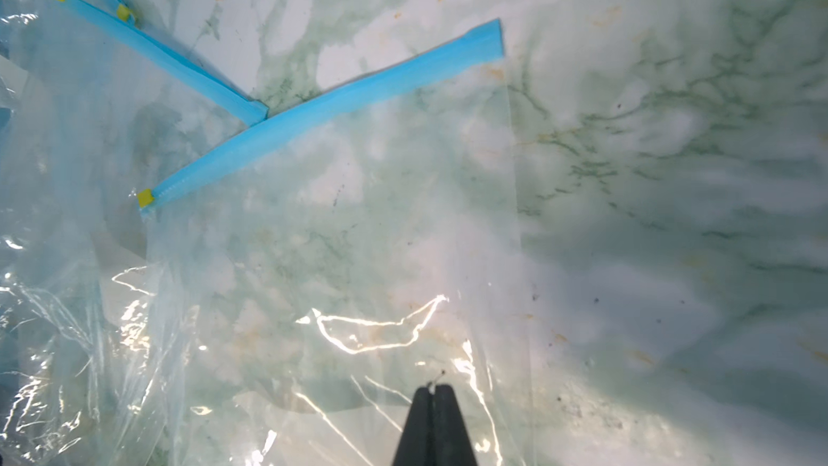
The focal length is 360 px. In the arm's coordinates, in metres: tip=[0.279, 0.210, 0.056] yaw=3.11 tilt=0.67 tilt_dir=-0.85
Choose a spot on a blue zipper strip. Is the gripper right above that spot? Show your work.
Blue zipper strip: pixel (477, 47)
Spot straight below the gripper: (484, 345)
Error right in the image ≈ -0.002 m
Error up in the image ≈ 0.108 m
Image right, in the arm's axes = (cos(yaw), sin(yaw)) = (cos(3.11), sin(3.11)) = (-1.000, 0.032)
Image up, in the arm's axes = (-sin(yaw), cos(yaw)) = (-0.032, -1.000)
Move = error right × image right + error up × image up = -0.002 × (-1.000, 0.032) + 0.108 × (-0.032, -1.000) = (-0.001, -0.108) m
Target = tip + move = (0.279, 0.210) + (-0.001, -0.108) = (0.278, 0.102) m
Distance to move = √((-0.001)² + (-0.108)²) = 0.108 m
Lined up (within 0.02 m)? 0.108 ≥ 0.02, so no
